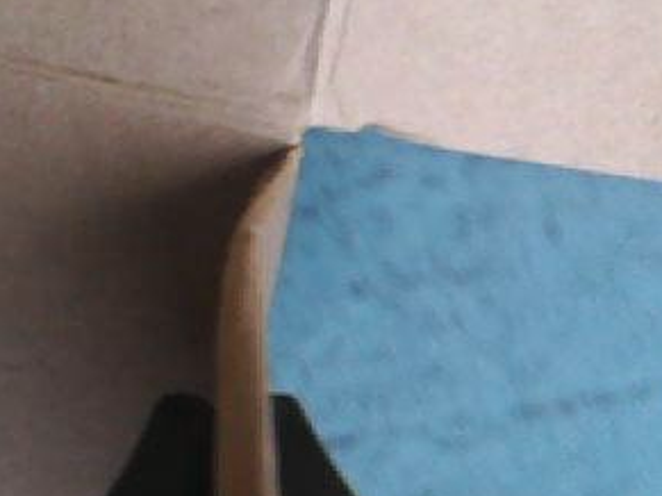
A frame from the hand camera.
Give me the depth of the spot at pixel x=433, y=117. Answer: Roughly 18.5cm.
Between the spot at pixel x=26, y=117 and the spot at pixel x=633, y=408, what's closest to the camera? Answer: The spot at pixel x=26, y=117.
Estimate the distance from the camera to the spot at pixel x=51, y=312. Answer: Roughly 17.6cm.
